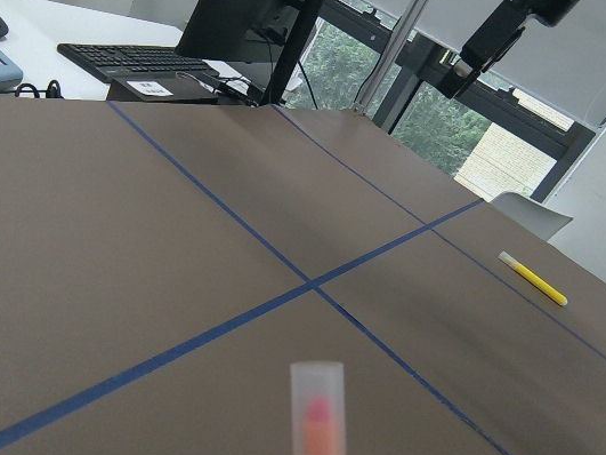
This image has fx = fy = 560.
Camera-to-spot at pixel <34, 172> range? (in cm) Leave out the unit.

57.1

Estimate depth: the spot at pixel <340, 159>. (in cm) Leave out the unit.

97.8

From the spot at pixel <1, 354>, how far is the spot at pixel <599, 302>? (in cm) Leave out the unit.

89.9

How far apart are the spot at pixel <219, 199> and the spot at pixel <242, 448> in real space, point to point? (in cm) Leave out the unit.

34.6

